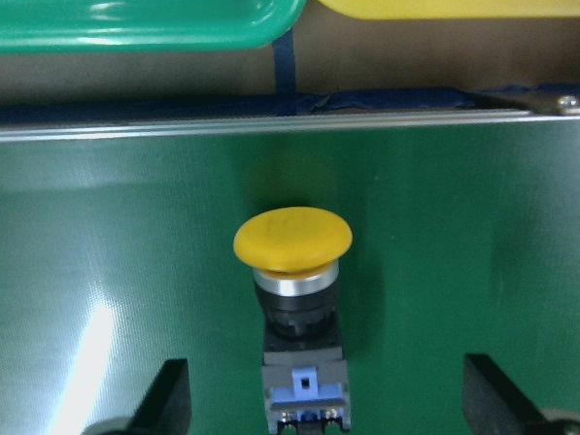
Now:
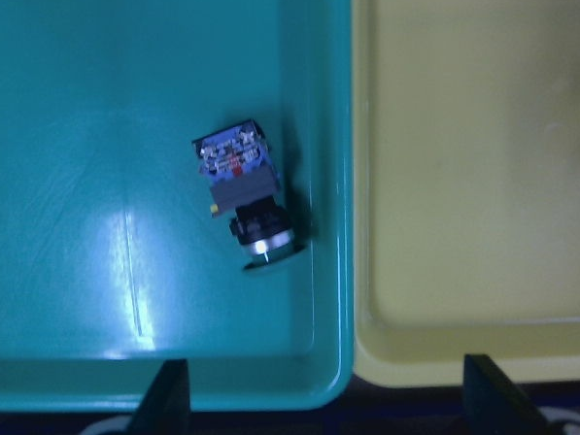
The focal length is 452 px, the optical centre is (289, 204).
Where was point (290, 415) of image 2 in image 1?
[233, 97]
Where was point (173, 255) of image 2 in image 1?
out of view
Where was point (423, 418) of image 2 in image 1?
[404, 106]
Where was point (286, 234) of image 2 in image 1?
out of view
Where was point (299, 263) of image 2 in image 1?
out of view
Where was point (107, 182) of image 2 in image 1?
out of view
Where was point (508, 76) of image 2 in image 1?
out of view
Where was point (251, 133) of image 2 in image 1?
out of view
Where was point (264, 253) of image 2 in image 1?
out of view
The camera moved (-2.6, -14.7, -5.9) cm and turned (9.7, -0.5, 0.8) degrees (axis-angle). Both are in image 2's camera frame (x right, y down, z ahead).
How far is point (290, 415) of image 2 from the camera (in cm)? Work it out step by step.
In image 1: (233, 97)
Lens distortion: small
Without the rotation = (233, 97) rotated by (-9.7, 0.5, -0.8) degrees = (237, 176)
Disparity in y = 176 - 415 = -239 px
Pixels from centre = 176 - 204 = -28 px
Depth = (focal length * move down - pixels from centre * move ahead) / disparity = (452 * (-14.7) - (-28) * (-5.9)) / (-239) = (-6644.4 - 165.2) / (-239) = -6809.6 / (-239) = 28.5 cm
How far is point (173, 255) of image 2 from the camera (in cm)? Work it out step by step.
In image 1: out of view, so can't triangulate
Depth by eye ~ 26.1 cm
